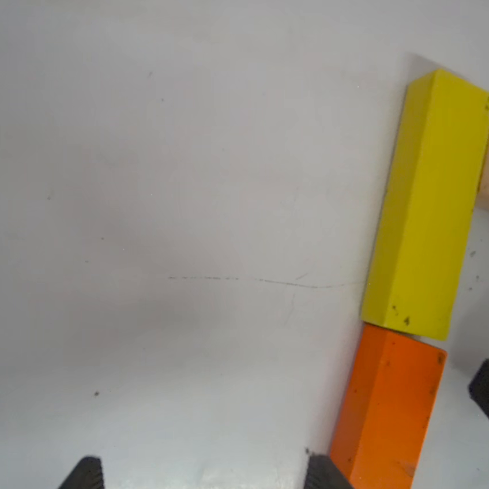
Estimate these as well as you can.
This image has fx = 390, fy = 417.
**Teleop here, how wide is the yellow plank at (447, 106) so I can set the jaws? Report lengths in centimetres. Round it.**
3 cm.

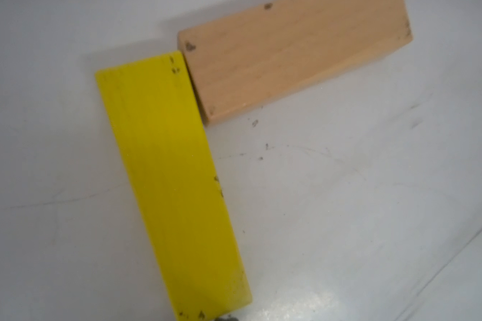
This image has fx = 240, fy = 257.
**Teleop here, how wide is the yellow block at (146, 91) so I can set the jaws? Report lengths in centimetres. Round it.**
3 cm.

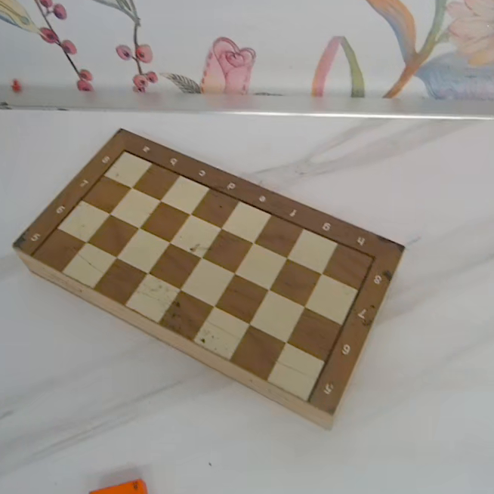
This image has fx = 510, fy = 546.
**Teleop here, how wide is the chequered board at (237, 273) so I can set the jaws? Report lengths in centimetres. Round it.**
12 cm.

